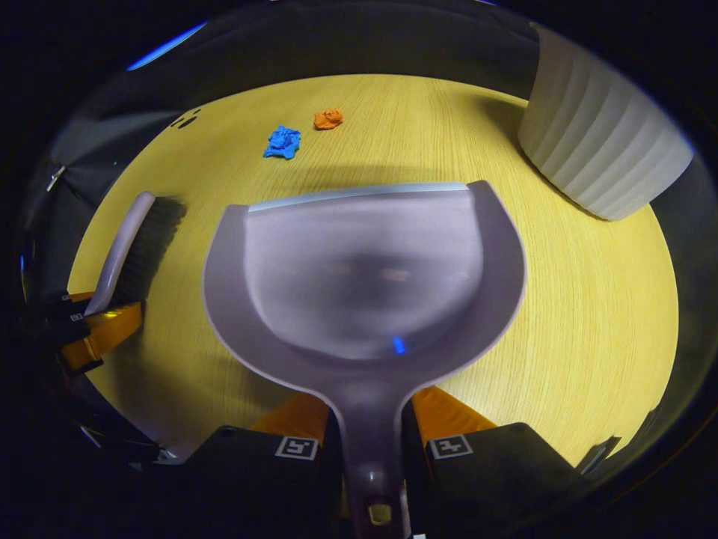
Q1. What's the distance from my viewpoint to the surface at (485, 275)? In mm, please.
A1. 146 mm

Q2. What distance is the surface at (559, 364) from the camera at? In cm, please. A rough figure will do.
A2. 12 cm

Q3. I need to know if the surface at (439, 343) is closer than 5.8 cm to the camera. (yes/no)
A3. no

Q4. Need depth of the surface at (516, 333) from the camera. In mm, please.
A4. 133 mm

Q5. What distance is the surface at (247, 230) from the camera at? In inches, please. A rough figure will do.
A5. 7 in

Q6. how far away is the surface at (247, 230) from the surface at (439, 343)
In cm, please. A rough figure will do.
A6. 17 cm

